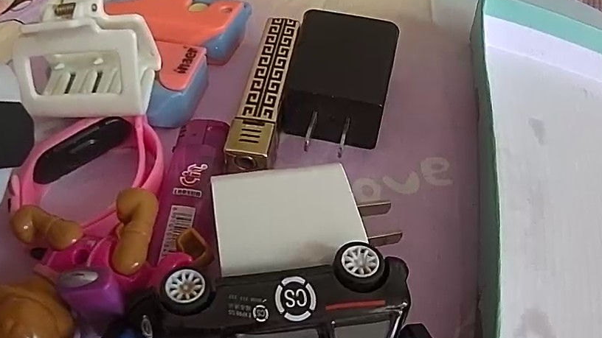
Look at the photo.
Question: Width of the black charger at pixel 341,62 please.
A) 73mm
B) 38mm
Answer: B

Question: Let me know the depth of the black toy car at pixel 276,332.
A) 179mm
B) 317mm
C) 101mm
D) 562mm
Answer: C

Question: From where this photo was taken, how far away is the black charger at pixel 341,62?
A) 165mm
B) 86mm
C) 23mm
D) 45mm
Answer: A

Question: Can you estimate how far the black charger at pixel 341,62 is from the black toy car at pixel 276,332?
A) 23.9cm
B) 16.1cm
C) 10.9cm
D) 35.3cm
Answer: C

